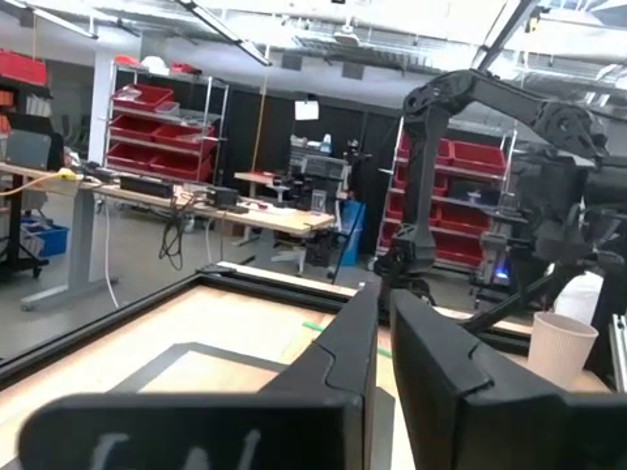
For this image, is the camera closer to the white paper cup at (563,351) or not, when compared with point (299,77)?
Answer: Yep.
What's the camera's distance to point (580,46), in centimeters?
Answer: The camera is 368.2 cm from point (580,46).
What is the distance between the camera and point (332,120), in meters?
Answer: It's 4.691 m away.
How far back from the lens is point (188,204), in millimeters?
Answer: Its depth is about 2135 mm.
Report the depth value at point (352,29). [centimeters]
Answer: Maybe 459.1 cm.
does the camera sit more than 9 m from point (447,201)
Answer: Nope.
